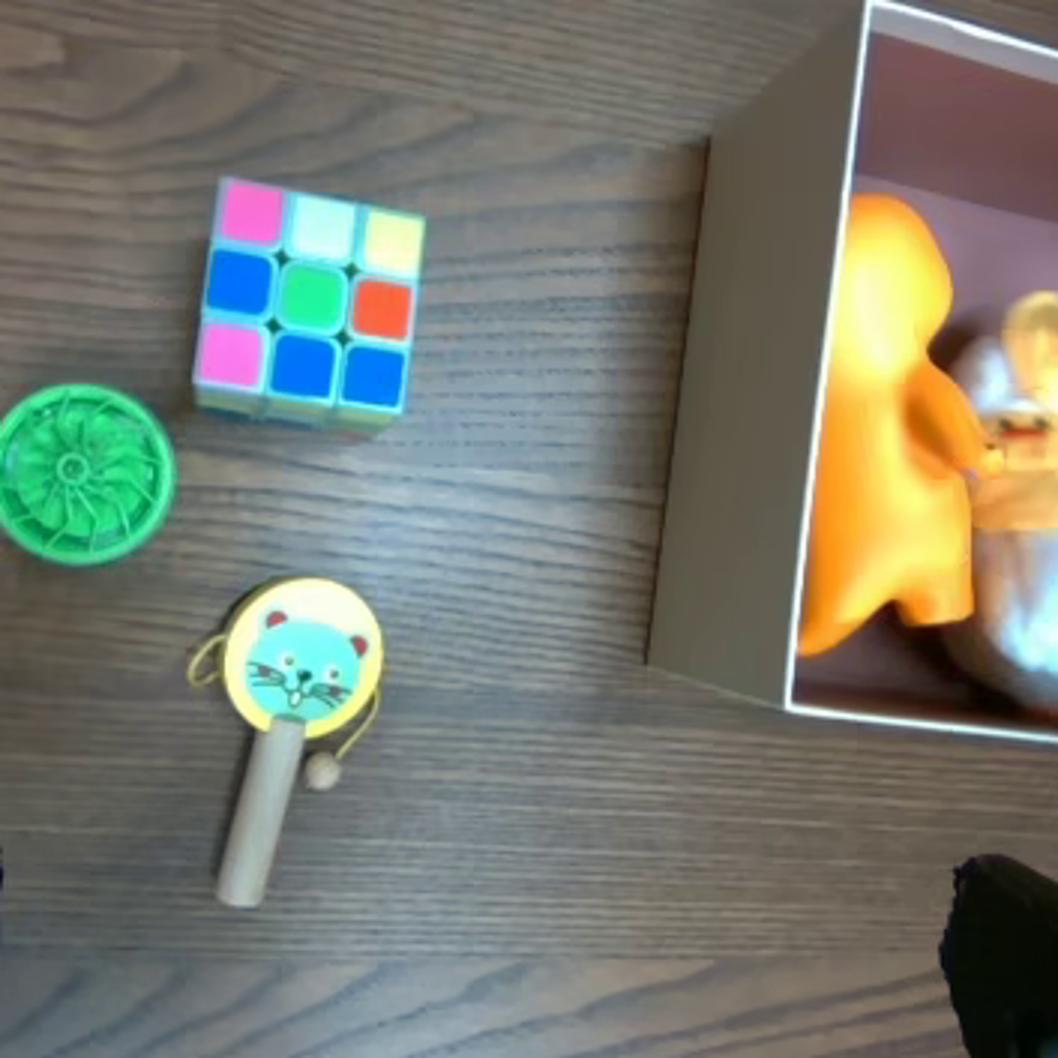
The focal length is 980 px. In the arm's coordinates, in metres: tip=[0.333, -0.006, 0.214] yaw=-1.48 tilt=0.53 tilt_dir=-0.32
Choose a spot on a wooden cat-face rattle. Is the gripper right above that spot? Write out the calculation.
Wooden cat-face rattle: at (304, 654)
Spot straight below the gripper: (317, 667)
Gap right in the picture ~ -0.005 m
Gap up in the picture ~ 0.004 m
Picture right, in the arm's axes = (cos(yaw), sin(yaw)) = (cos(-1.48), sin(-1.48)) = (0.091, -0.996)
Picture up, in the arm's axes = (-sin(yaw), cos(yaw)) = (0.996, 0.091)
Move = gap right * picture right + gap up * picture up = -0.005 * (0.091, -0.996) + 0.004 * (0.996, 0.091) = (0.004, 0.005) m
Target = tip + move = (0.333, -0.006) + (0.004, 0.005) = (0.337, -0.001) m
Distance to move = sqrt(0.004**2 + 0.005**2) = 0.006 m
Lined up (within 0.02 m)? 0.006 < 0.02, so yes
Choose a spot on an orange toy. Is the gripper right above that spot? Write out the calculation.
Orange toy: at (903, 439)
Spot straight below the gripper: (317, 667)
Gap right in the picture ~ 0.166 m
Gap up in the picture ~ 0.070 m
Picture right, in the arm's axes = (cos(yaw), sin(yaw)) = (cos(-1.48), sin(-1.48)) = (0.091, -0.996)
Picture up, in the arm's axes = (-sin(yaw), cos(yaw)) = (0.996, 0.091)
Move = gap right * picture right + gap up * picture up = 0.166 * (0.091, -0.996) + 0.070 * (0.996, 0.091) = (0.085, -0.159) m
Target = tip + move = (0.333, -0.006) + (0.085, -0.159) = (0.418, -0.165) m
Distance to move = sqrt(0.085**2 + (-0.159)**2) = 0.180 m
Lined up (within 0.02 m)? 0.180 >= 0.02, so no
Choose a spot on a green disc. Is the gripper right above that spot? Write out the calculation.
Green disc: at (76, 448)
Spot straight below the gripper: (317, 667)
Gap right in the picture ~ -0.070 m
Gap up in the picture ~ 0.064 m
Picture right, in the arm's axes = (cos(yaw), sin(yaw)) = (cos(-1.48), sin(-1.48)) = (0.091, -0.996)
Picture up, in the arm's axes = (-sin(yaw), cos(yaw)) = (0.996, 0.091)
Move = gap right * picture right + gap up * picture up = -0.070 * (0.091, -0.996) + 0.064 * (0.996, 0.091) = (0.057, 0.076) m
Target = tip + move = (0.333, -0.006) + (0.057, 0.076) = (0.390, 0.070) m
Distance to move = sqrt(0.057**2 + 0.076**2) = 0.095 m
Lined up (within 0.02 m)? 0.095 >= 0.02, so no
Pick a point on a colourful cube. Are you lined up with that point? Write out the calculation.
Colourful cube: at (310, 298)
Spot straight below the gripper: (317, 667)
Gap right in the picture ~ -0.007 m
Gap up in the picture ~ 0.102 m
Picture right, in the arm's axes = (cos(yaw), sin(yaw)) = (cos(-1.48), sin(-1.48)) = (0.091, -0.996)
Picture up, in the arm's axes = (-sin(yaw), cos(yaw)) = (0.996, 0.091)
Move = gap right * picture right + gap up * picture up = -0.007 * (0.091, -0.996) + 0.102 * (0.996, 0.091) = (0.101, 0.016) m
Target = tip + move = (0.333, -0.006) + (0.101, 0.016) = (0.434, 0.010) m
Distance to move = sqrt(0.101**2 + 0.016**2) = 0.102 m
Lined up (within 0.02 m)? 0.102 >= 0.02, so no
